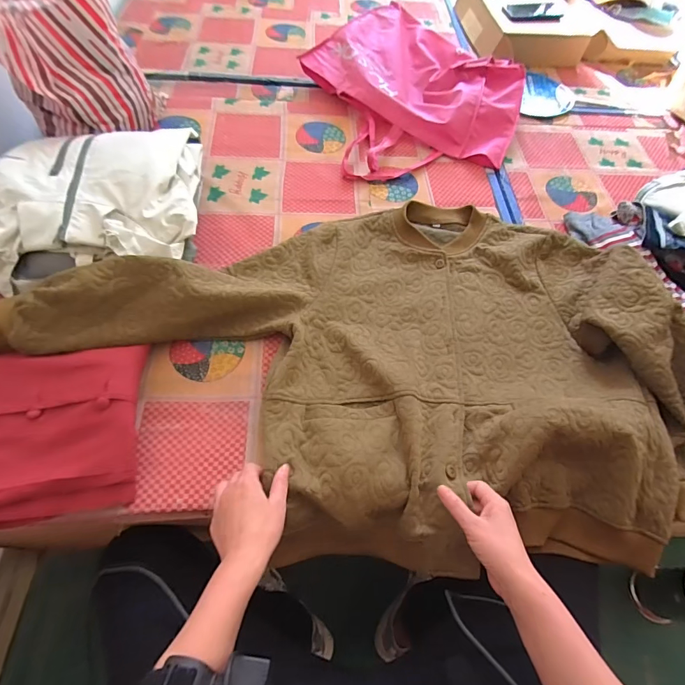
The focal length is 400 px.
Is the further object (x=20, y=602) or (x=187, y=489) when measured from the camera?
(x=20, y=602)

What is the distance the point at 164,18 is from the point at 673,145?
1.499m

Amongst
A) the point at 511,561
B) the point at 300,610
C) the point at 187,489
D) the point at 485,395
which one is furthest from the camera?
the point at 300,610

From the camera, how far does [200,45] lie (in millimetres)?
1140

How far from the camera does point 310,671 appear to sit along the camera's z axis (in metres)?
0.487

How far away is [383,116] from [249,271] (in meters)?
0.523

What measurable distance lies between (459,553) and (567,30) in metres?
1.423

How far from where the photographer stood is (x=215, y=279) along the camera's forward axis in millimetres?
654

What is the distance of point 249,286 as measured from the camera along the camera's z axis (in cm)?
67.1

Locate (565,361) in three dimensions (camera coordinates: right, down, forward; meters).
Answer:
(0.369, 0.031, 0.655)

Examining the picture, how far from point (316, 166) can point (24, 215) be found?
1.764ft

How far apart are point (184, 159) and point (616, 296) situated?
2.556ft

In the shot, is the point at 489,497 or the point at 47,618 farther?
the point at 47,618

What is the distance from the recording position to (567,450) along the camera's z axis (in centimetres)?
54.2

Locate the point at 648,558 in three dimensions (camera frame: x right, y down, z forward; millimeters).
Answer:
(409, 288, 531)

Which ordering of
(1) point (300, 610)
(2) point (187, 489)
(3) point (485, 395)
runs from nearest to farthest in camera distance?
(2) point (187, 489), (3) point (485, 395), (1) point (300, 610)

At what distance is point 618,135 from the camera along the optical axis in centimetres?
102.7

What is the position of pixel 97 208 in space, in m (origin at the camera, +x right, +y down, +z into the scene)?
(-0.385, -0.212, 0.648)

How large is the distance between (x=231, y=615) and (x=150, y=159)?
0.681 meters

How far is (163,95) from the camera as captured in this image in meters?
1.001

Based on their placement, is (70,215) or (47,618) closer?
(70,215)

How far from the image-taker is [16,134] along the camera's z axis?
34.32 inches

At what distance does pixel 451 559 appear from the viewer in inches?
19.65
